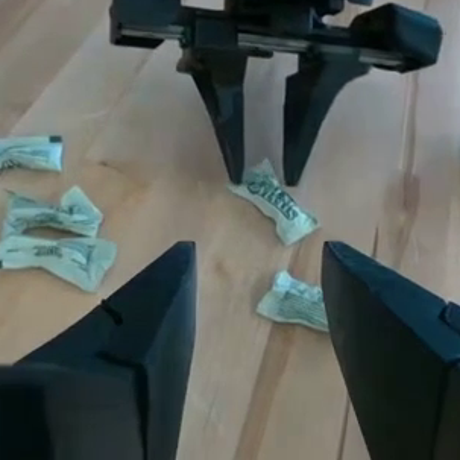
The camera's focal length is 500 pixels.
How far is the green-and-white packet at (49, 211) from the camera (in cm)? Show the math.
Actual span: about 4.5 cm
Endpoints: (8, 211), (99, 211)
Span in pixels = 99 - 8 = 91 px
Depth = focal length * actual span / span in pixels = 500 * 4.5 / 91 = 24.7 cm
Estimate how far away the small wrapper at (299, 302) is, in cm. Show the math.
Actual span: about 2.2 cm
Endpoints: (290, 322), (308, 284)
Span in pixels = sqrt((308 - 290)^2 + (322 - 284)^2) = 42 px
Depth = focal length * actual span / span in pixels = 500 * 2.2 / 42 = 26.2 cm
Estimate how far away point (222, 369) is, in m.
0.230
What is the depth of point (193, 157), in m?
0.299
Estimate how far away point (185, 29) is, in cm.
25.2
